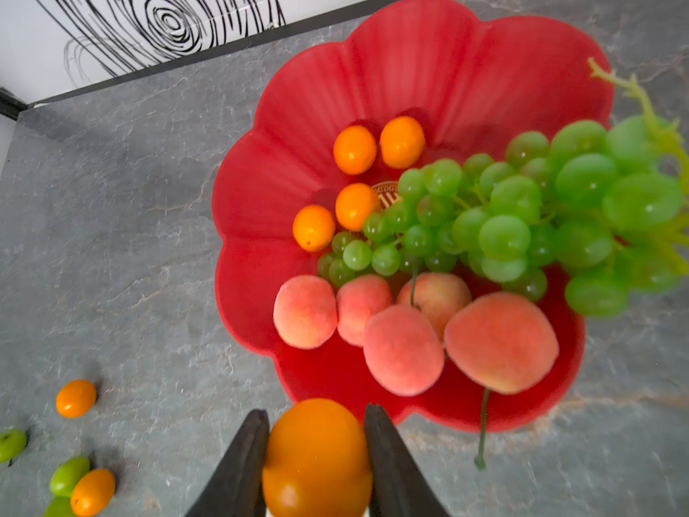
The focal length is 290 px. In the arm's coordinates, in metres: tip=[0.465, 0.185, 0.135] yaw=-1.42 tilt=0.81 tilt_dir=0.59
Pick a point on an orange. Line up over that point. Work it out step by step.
Orange: at (316, 469)
Going straight down, the gripper lands at: (311, 422)
Gap right in the image ≈ 0.009 m
Gap up in the image ≈ -0.004 m
Image right, in the arm's axes = (cos(yaw), sin(yaw)) = (cos(-1.42), sin(-1.42)) = (0.150, -0.989)
Image up, in the arm's axes = (-sin(yaw), cos(yaw)) = (0.989, 0.150)
Move = gap right × image right + gap up × image up = 0.009 × (0.150, -0.989) + (-0.004) × (0.989, 0.150) = (-0.003, -0.010) m
Target = tip + move = (0.465, 0.185) + (-0.003, -0.010) = (0.462, 0.175) m
Distance to move = √((-0.003)² + (-0.010)²) = 0.010 m
Lined up to begin with (within 0.02 m)? 0.010 < 0.02, so yes
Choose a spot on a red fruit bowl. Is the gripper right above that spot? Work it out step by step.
Red fruit bowl: at (488, 81)
Going straight down, the gripper lands at: (311, 422)
Gap right in the image ≈ 0.083 m
Gap up in the image ≈ 0.168 m
Image right, in the arm's axes = (cos(yaw), sin(yaw)) = (cos(-1.42), sin(-1.42)) = (0.150, -0.989)
Image up, in the arm's axes = (-sin(yaw), cos(yaw)) = (0.989, 0.150)
Move = gap right × image right + gap up × image up = 0.083 × (0.150, -0.989) + 0.168 × (0.989, 0.150) = (0.179, -0.057) m
Target = tip + move = (0.465, 0.185) + (0.179, -0.057) = (0.644, 0.128) m
Distance to move = √(0.179² + (-0.057)²) = 0.188 m
Lined up (within 0.02 m)? 0.188 ≥ 0.02, so no
